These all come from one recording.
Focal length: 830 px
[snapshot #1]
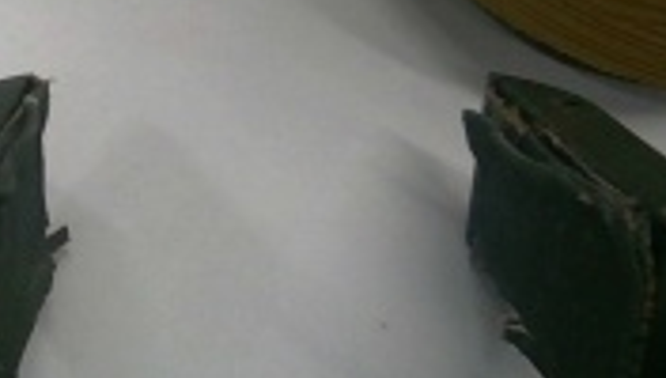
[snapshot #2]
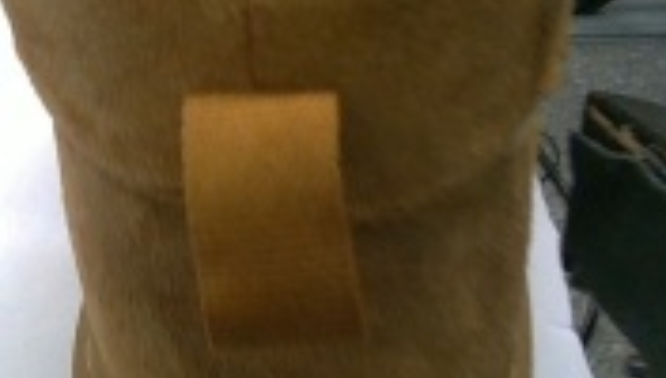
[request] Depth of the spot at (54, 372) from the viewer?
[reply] about 7.8 inches
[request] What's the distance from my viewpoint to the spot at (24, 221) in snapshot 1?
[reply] about 3.1 inches
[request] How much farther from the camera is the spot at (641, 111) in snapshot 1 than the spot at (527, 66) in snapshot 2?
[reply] 1.3 inches
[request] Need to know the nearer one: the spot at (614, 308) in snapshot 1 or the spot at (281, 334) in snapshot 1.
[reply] the spot at (614, 308) in snapshot 1
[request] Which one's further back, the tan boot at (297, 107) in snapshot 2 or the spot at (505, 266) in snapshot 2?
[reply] the spot at (505, 266) in snapshot 2
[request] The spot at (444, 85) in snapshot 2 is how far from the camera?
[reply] about 3.5 inches
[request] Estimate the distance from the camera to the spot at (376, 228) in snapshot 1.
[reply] about 4.4 inches
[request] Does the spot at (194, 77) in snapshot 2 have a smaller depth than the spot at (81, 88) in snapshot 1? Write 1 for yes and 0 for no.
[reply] 1
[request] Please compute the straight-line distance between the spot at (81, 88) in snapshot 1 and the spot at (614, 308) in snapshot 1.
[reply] about 3.0 inches
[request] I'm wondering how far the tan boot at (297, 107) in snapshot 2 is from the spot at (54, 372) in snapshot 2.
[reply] about 5.8 inches
